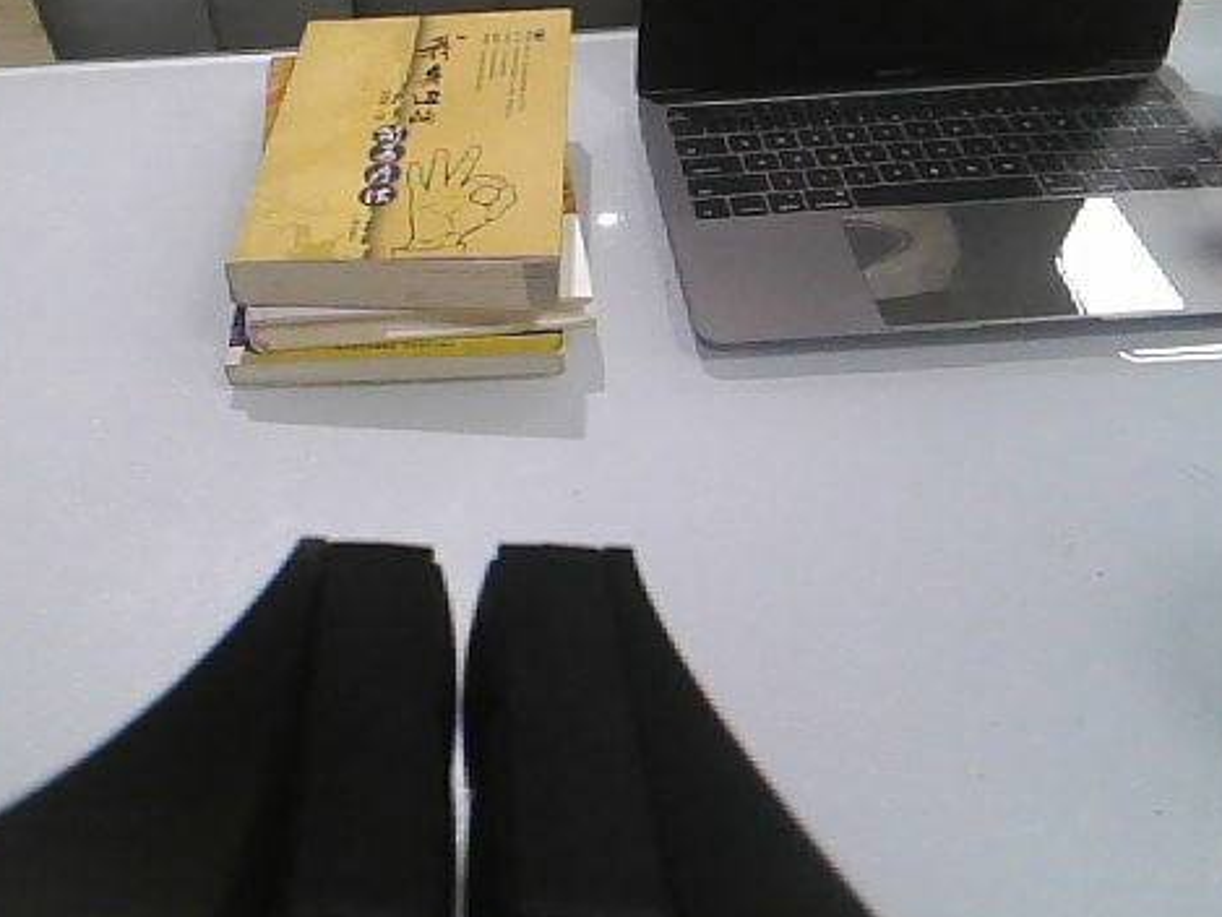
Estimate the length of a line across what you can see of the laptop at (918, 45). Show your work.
Actual span ≈ 30.0 cm
Edge pixels: (636, 63), (1171, 30)
Apparent span = √((1171 − 636)² + (63 − 30)²) = 536 px
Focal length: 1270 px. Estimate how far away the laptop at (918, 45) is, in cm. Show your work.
Depth = focal length × actual span ÷ apparent span = 1270 × 30.0 ÷ 536 = 71.1 cm
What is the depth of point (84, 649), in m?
0.482
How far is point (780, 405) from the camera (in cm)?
55.9
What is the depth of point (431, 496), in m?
0.531
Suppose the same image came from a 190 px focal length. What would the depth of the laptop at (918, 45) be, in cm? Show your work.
Depth = focal length × actual span ÷ apparent span = 190 × 30.0 ÷ 536 = 10.6 cm
